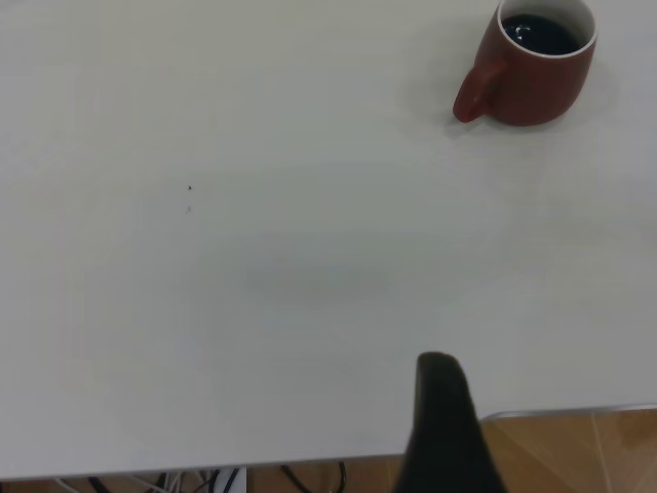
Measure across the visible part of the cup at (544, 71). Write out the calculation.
Real size: about 9.2 cm
Edge pixels: (481, 43), (581, 87)
Apparent size = sqrt((581 - 481)^2 + (87 - 43)^2) = 109 px
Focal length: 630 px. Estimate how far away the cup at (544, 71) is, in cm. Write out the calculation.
Distance = focal length * real size / apparent size = 630 * 9.2 / 109 = 53.2 cm
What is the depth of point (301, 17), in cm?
63.7
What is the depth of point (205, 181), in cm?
56.4
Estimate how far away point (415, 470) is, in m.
0.084
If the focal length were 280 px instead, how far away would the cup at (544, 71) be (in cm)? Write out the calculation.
Distance = focal length * real size / apparent size = 280 * 9.2 / 109 = 23.6 cm
